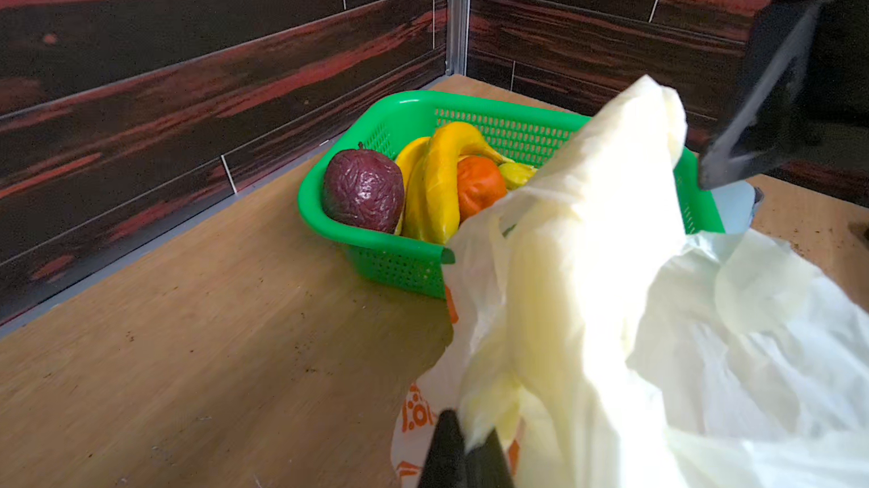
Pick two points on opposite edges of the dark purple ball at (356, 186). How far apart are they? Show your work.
Physical size ~ 7.1 cm
Edges: (323, 180), (404, 196)
Size in the image = sqrt((404 - 323)**2 + (196 - 180)**2) = 83 px
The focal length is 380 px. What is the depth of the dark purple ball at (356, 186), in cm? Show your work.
Depth = focal length * physical size / size in the image = 380 * 7.1 / 83 = 32.5 cm
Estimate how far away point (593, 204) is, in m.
0.086
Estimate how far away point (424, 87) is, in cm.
78.2
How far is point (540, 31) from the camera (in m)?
0.696
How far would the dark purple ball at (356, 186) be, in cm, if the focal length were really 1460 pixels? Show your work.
Depth = focal length * physical size / size in the image = 1460 * 7.1 / 83 = 124.9 cm
